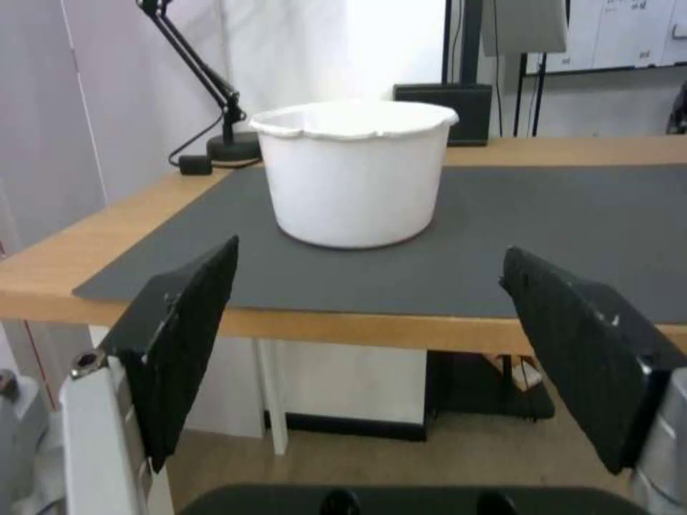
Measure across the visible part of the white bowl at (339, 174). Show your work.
Physical size ≈ 18.6 cm
Opposite edges: (267, 174), (439, 174)
Apparent size = 439 − 267 = 172 px
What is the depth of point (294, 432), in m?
1.230
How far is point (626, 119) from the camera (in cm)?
275.1
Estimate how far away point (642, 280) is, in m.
0.298
